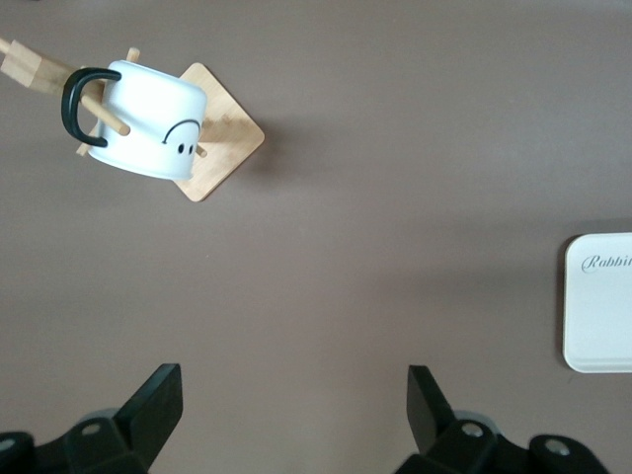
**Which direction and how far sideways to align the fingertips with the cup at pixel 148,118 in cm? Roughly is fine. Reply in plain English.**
13 centimeters to the left to line up with the cup at pixel 148,118.

